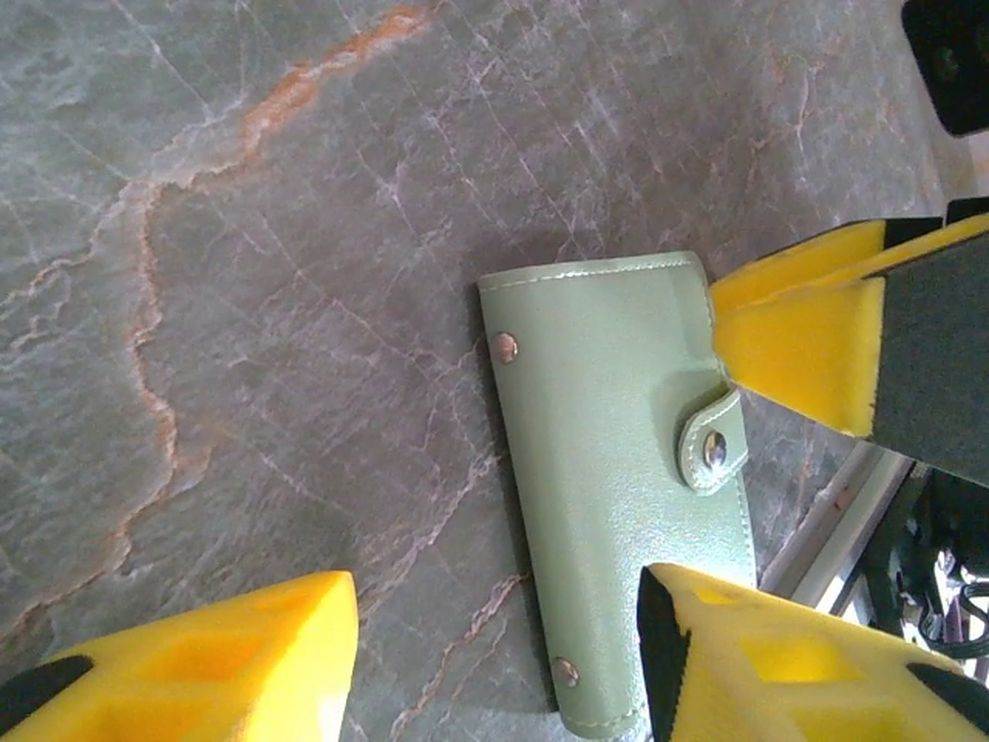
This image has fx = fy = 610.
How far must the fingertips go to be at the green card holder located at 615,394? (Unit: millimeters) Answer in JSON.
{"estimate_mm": 61}
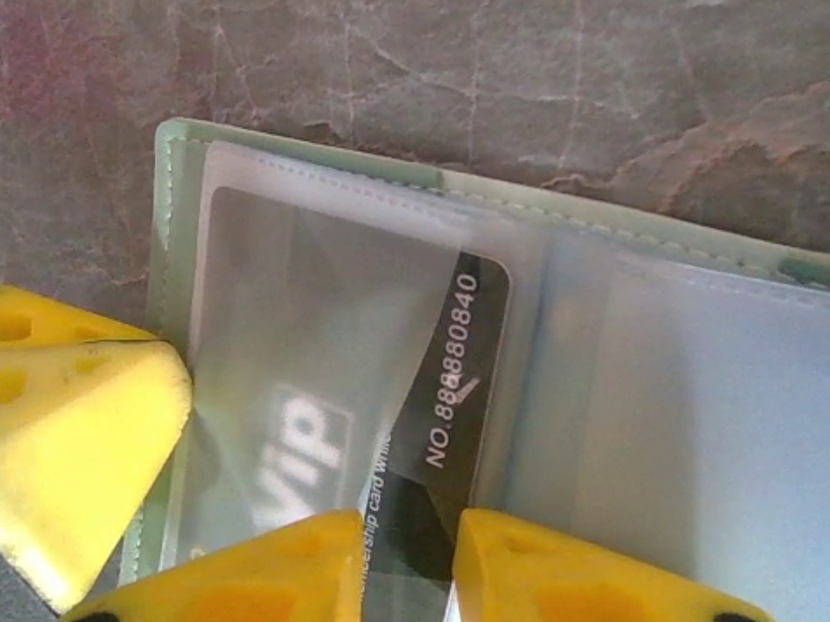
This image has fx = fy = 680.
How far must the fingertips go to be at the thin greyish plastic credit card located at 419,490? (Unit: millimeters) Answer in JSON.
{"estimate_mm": 7}
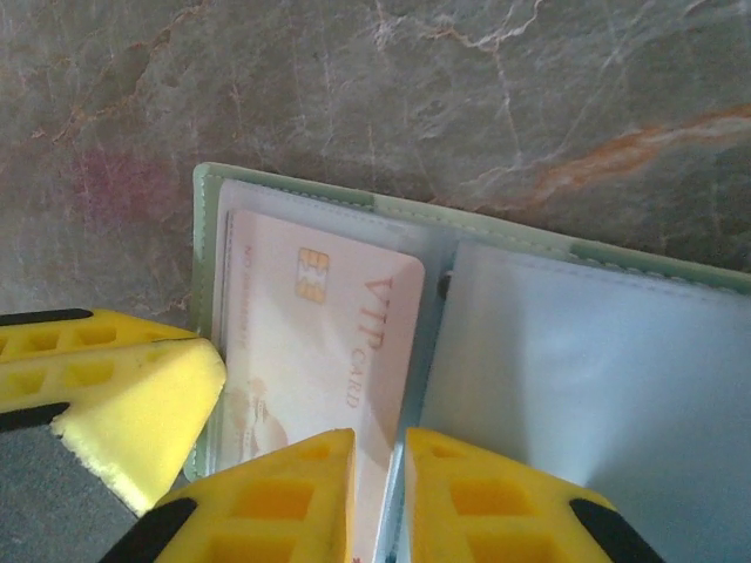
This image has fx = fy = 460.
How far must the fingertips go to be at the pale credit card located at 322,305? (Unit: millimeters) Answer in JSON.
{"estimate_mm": 32}
